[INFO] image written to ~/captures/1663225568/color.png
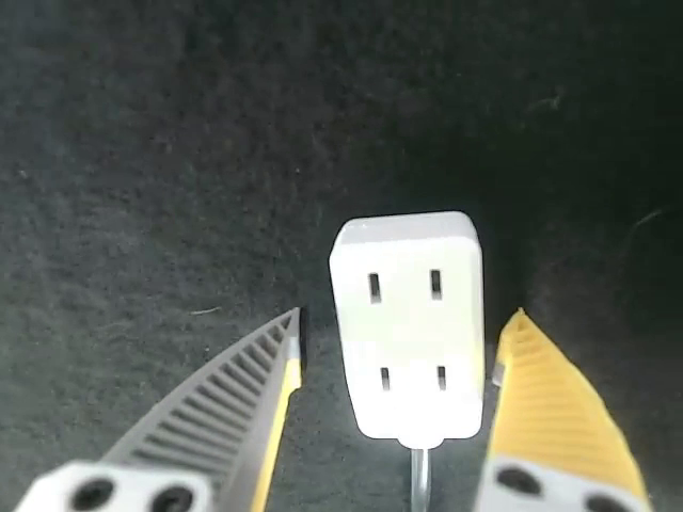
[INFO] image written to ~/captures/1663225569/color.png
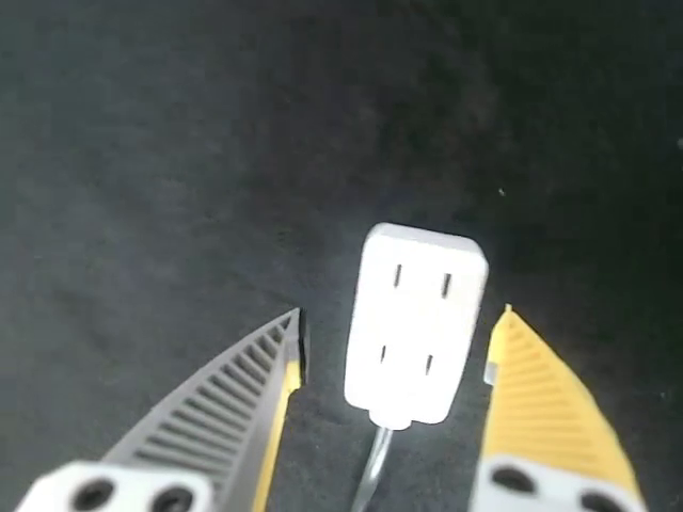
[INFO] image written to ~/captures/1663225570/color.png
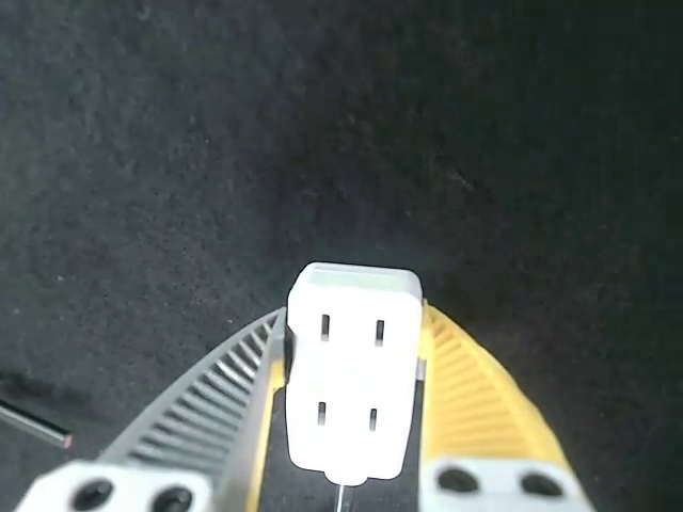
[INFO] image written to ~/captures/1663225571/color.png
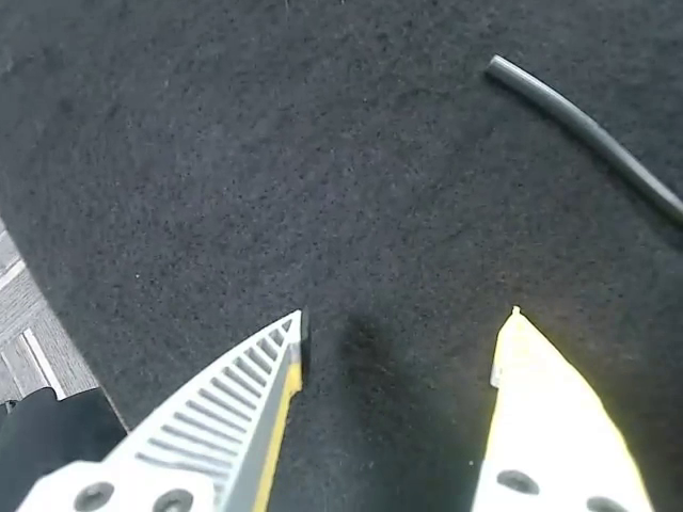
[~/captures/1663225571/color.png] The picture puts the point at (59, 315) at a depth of 16.6 centimeters.
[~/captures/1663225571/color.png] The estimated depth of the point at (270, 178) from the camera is 14.5 centimeters.
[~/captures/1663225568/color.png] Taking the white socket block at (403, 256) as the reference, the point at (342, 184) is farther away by 2.2 centimeters.
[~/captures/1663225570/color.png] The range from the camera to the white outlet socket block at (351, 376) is 11.1 centimeters.
